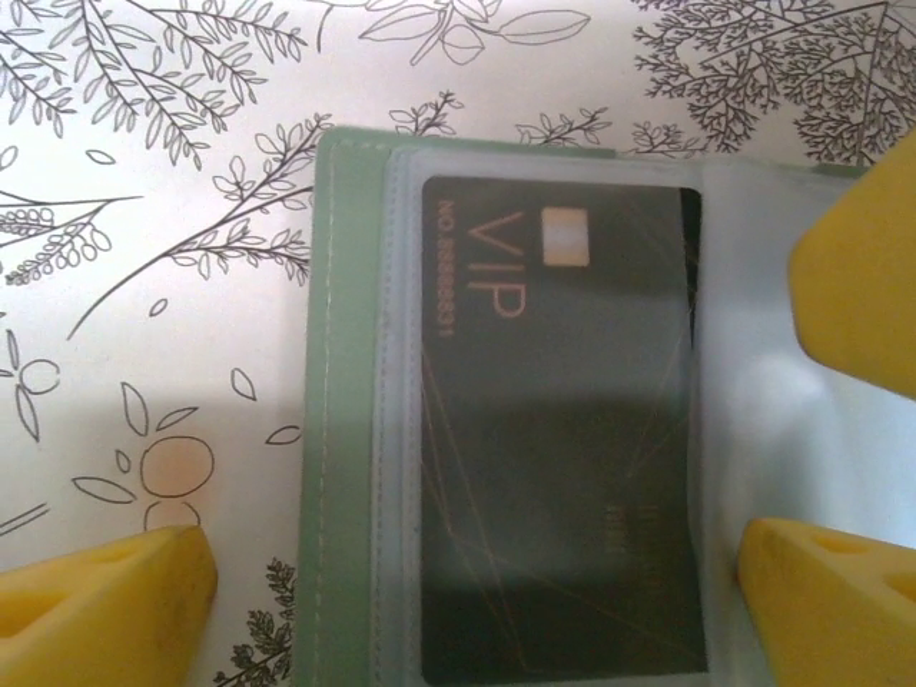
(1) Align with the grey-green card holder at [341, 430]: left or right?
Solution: left
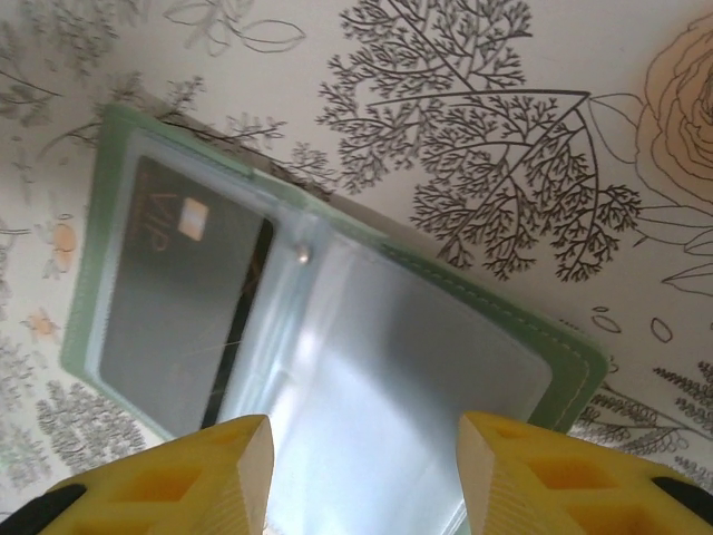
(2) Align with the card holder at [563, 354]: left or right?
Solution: right
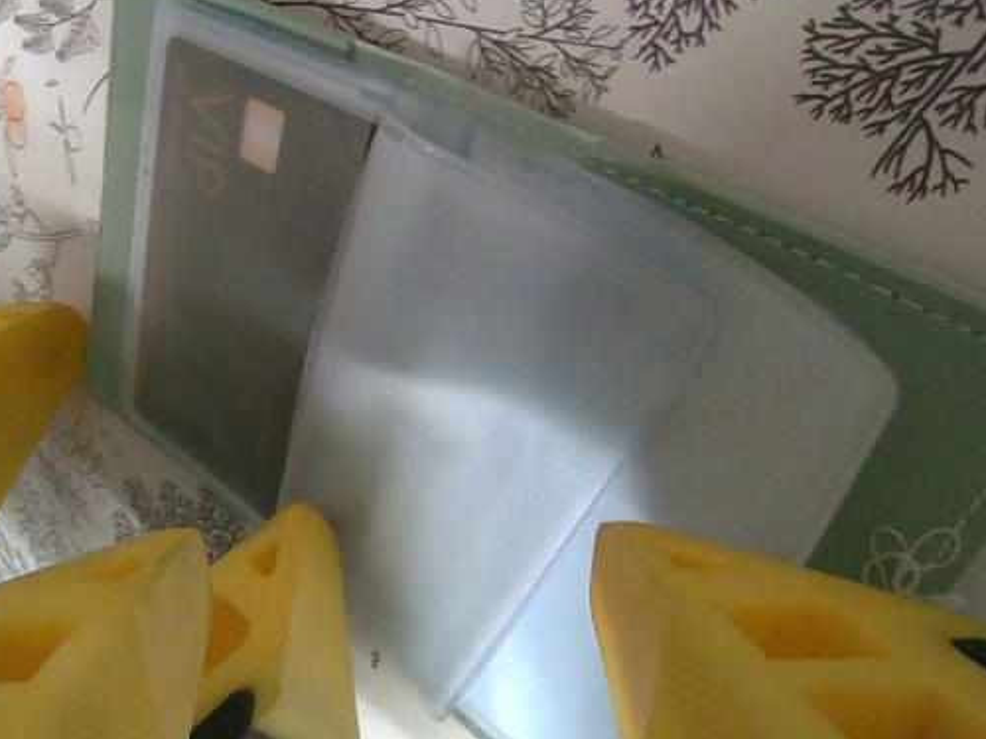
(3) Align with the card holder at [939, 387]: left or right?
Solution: right
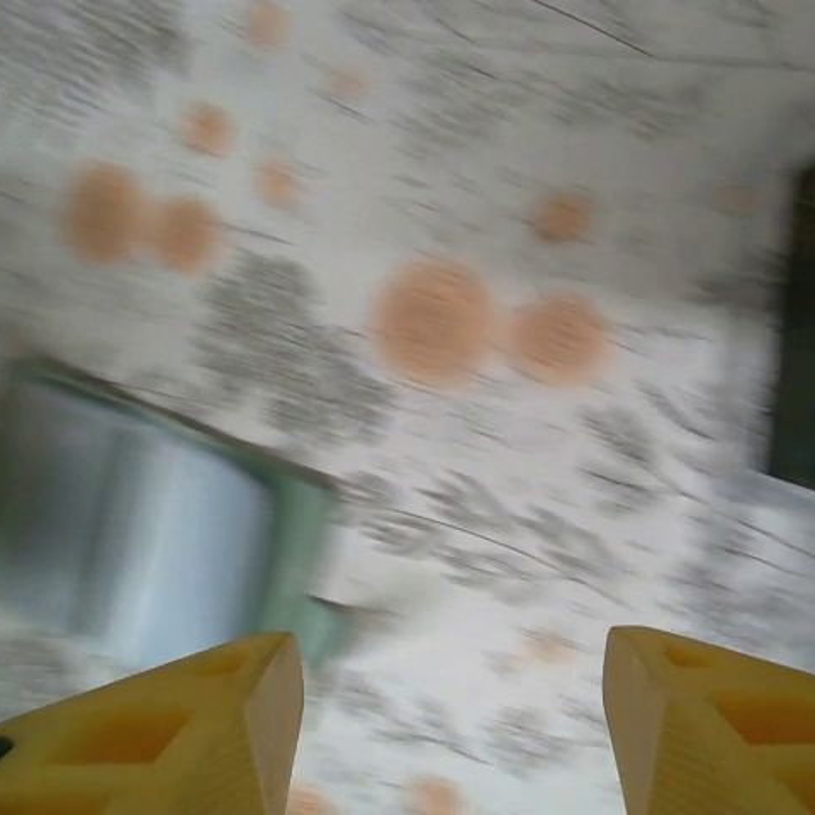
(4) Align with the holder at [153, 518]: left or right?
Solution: left
